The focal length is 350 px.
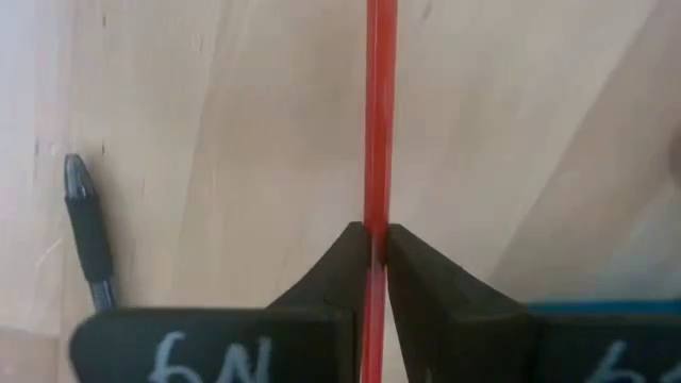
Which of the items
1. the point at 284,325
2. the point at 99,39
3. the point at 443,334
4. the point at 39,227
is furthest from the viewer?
the point at 39,227

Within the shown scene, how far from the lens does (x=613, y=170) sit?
0.144m

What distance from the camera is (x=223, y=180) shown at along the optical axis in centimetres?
13.9

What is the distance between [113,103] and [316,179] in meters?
0.081

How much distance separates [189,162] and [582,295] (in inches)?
7.60

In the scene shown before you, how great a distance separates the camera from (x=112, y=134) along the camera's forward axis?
131 mm

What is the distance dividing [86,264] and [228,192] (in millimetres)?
67

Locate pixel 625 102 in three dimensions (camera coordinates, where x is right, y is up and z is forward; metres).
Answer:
(0.111, 0.034, 0.133)

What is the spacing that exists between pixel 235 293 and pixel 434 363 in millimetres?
117

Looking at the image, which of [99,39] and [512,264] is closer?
[99,39]

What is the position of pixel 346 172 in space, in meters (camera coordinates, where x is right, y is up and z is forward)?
(0.002, 0.007, 0.140)

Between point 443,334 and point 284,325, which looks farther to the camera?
point 443,334

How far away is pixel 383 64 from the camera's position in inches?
3.62

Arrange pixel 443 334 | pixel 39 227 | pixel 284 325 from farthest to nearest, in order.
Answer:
pixel 39 227 > pixel 443 334 > pixel 284 325

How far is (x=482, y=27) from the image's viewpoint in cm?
12.1

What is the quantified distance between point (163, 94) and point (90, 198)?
0.168ft

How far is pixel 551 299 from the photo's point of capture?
16.9 centimetres

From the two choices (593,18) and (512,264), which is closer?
(593,18)

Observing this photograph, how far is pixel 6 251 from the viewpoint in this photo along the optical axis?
14.8cm

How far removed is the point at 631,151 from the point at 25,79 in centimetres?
23.5

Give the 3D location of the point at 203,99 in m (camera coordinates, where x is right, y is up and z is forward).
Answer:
(-0.051, 0.034, 0.127)

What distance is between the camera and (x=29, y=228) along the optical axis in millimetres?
145

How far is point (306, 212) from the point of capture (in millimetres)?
146
